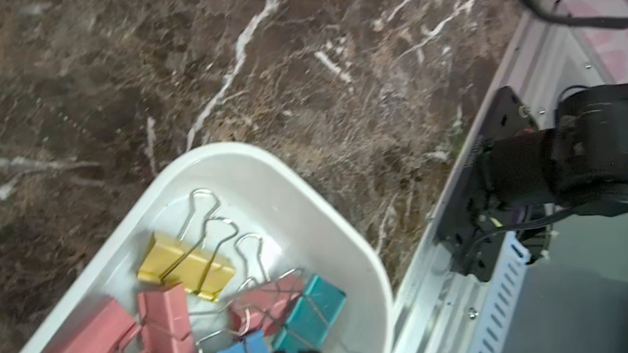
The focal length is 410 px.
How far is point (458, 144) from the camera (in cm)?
40.0
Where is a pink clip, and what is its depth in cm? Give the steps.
Pixel: (166, 335)
Edges: (144, 346), (193, 337)
Size in pixels = √((193 − 144)² + (346 − 337)²) = 50 px
Physical size ≈ 2.7 cm
Distance = focal length × physical size / size in pixels = 410 × 2.7 / 50 = 22.1 cm
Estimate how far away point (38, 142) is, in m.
0.224
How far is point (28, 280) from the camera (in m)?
0.211
